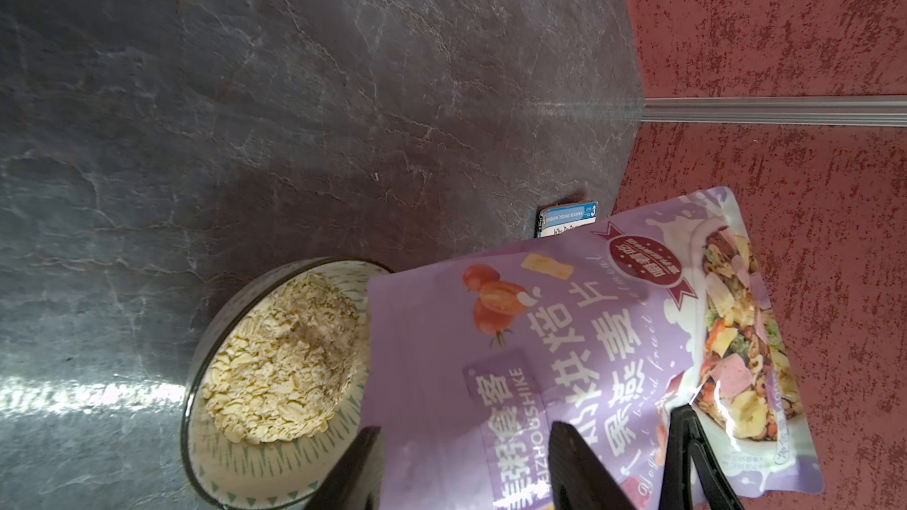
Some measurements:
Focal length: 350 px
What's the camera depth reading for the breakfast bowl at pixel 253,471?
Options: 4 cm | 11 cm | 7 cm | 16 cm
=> 16 cm
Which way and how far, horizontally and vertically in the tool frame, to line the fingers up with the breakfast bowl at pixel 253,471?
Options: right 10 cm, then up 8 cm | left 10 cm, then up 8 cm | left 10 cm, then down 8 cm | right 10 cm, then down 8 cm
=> left 10 cm, then down 8 cm
